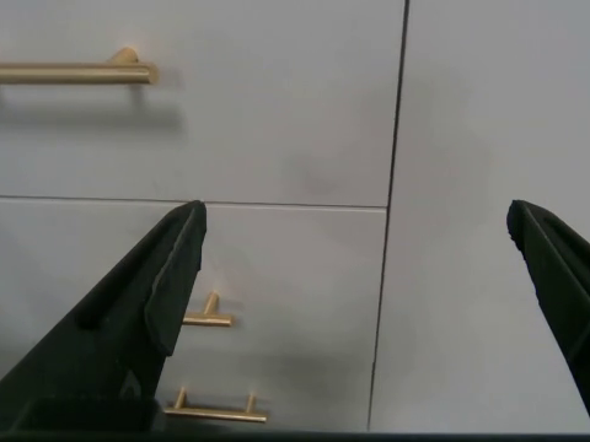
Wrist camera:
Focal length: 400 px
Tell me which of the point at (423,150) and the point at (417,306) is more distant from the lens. point at (417,306)
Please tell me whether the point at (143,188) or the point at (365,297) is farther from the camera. point at (365,297)
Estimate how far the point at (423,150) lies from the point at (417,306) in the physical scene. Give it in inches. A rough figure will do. 8
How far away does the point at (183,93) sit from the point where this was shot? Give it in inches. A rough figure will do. 10
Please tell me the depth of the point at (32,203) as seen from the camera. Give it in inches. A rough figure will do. 13
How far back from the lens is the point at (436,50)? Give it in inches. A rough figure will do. 9
